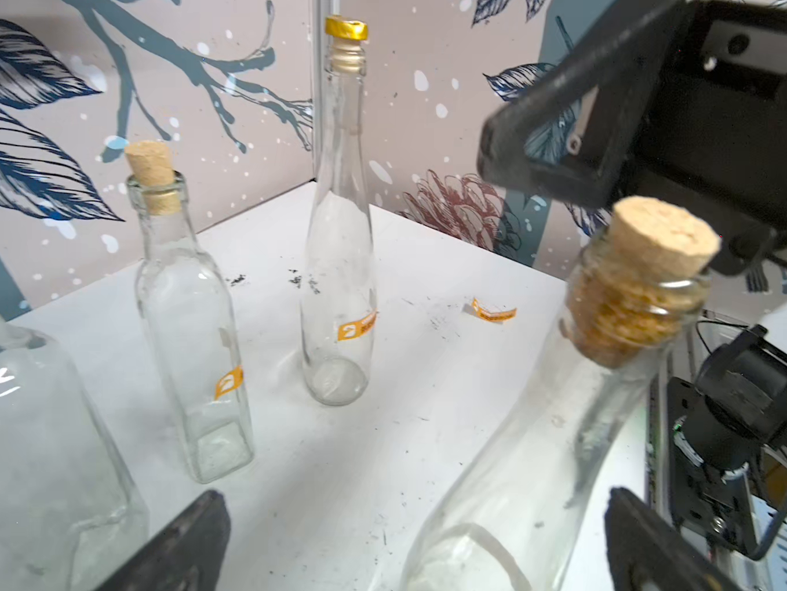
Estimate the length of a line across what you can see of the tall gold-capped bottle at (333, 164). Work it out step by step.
True size ≈ 33.7 cm
Edges: (329, 15), (342, 405)
Size in the image = √((342 - 329)² + (405 - 15)²) = 390 px
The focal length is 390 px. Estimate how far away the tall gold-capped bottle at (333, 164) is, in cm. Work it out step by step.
Distance from the camera = focal length × true size / size in the image = 390 × 33.7 / 390 = 33.7 cm
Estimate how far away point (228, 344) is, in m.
0.285
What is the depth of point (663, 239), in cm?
8.1
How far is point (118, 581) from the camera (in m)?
0.062
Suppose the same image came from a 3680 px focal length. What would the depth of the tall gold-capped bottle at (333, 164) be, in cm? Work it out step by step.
Distance from the camera = focal length × true size / size in the image = 3680 × 33.7 / 390 = 318.0 cm
